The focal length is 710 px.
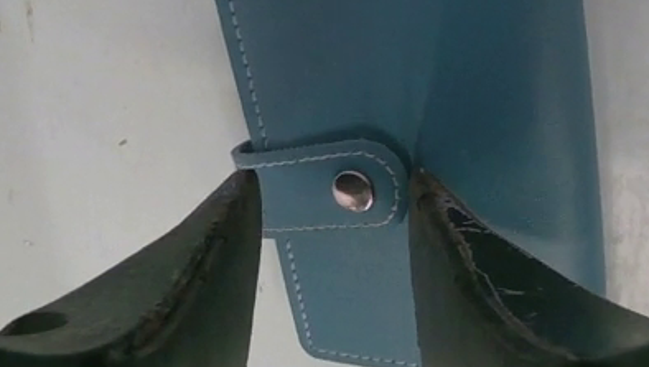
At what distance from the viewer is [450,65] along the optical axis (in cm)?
13.2

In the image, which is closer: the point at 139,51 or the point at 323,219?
the point at 323,219

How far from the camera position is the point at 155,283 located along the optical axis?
9.0cm

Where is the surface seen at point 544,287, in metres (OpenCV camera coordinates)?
(0.027, 0.012, 0.087)

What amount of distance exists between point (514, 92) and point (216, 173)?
0.294ft

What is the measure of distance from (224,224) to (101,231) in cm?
11.8

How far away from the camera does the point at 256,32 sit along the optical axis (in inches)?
5.61

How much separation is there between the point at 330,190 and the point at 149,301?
7.3 centimetres

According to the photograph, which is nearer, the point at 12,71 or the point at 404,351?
the point at 404,351

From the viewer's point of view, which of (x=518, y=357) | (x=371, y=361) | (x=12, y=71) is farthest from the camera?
(x=12, y=71)

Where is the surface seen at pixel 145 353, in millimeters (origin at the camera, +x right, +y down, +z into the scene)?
(-16, 15, 65)

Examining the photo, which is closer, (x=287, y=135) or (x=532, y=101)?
(x=532, y=101)

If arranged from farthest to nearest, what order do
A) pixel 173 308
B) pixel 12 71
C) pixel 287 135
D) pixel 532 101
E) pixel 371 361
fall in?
pixel 12 71 → pixel 371 361 → pixel 287 135 → pixel 532 101 → pixel 173 308

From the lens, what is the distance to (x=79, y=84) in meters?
0.195

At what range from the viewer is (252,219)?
0.135 m

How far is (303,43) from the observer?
0.140 m

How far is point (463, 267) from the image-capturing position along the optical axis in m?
0.094

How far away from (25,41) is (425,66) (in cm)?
12.0

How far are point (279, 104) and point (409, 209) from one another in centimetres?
3.5

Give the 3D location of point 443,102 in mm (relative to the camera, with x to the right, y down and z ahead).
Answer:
(23, -16, 137)

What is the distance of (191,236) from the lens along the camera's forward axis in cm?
10.7

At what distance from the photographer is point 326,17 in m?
0.135

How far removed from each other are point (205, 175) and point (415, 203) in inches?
3.10
